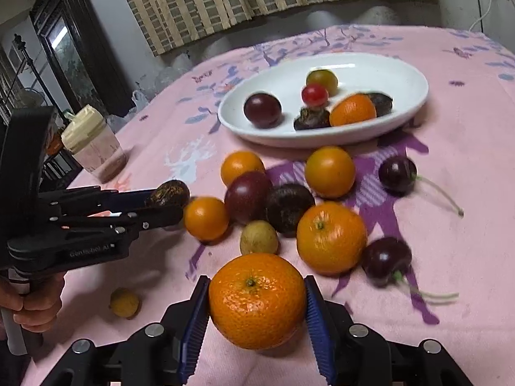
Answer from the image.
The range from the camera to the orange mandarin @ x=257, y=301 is ninety-eight millimetres.
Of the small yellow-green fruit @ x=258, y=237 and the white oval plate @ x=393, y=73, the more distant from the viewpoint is the white oval plate.
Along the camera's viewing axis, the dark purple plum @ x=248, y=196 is one hundred seventy-seven millimetres out.
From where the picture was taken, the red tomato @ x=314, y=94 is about two hundred sixty-two millimetres away.
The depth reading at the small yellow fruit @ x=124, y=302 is one hundred sixty-eight millimetres.
